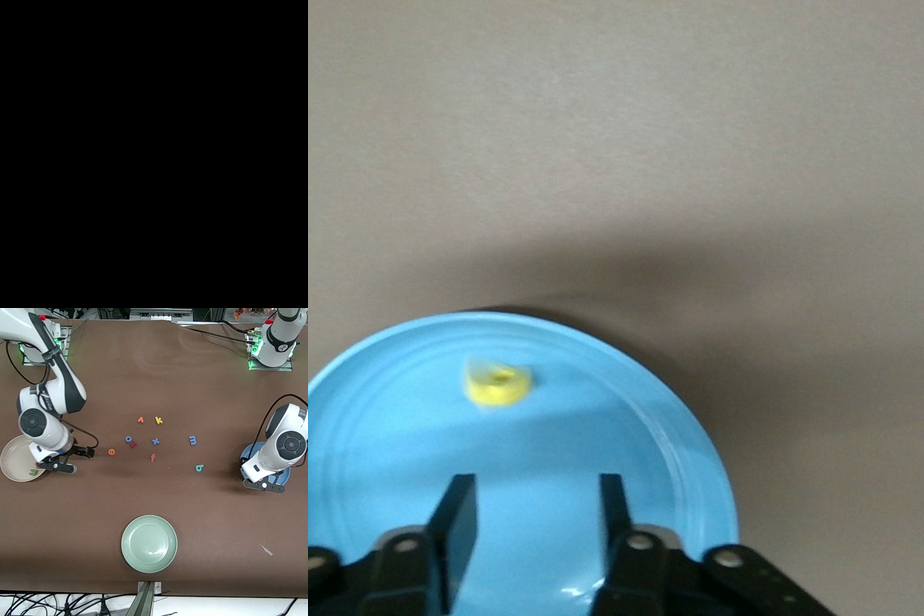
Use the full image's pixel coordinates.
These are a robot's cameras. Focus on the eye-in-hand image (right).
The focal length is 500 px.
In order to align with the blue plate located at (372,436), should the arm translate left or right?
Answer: left
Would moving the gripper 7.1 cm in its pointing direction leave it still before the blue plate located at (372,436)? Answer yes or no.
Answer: no
